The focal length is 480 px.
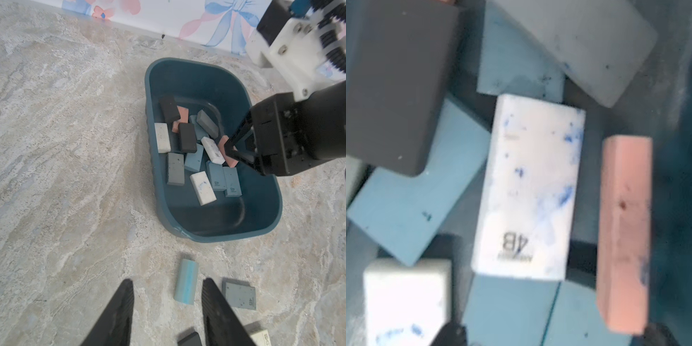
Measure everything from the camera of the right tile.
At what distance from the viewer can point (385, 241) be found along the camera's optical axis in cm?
14.5

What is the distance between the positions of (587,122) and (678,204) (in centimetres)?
3.4

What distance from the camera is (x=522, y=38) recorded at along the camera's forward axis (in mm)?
127

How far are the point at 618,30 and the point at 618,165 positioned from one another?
0.033 meters

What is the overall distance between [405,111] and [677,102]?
76 millimetres

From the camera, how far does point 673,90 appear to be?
5.28 inches

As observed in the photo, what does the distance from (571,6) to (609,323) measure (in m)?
0.072

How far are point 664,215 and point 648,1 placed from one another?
0.192 ft

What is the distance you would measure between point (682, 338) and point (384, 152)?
8.7 centimetres

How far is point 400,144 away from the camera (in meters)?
0.127

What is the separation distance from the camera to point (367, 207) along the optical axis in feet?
0.471

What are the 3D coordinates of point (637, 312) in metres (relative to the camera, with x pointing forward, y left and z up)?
(0.119, -0.029, -0.030)

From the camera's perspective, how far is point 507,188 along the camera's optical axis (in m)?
0.128

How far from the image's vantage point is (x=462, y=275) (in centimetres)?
15.5

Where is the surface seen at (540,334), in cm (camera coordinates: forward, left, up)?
(14.9, -0.7, -4.2)

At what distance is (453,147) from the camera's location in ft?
0.446

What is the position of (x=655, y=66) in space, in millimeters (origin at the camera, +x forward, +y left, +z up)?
(133, -40, 29)

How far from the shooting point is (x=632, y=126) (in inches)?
5.47
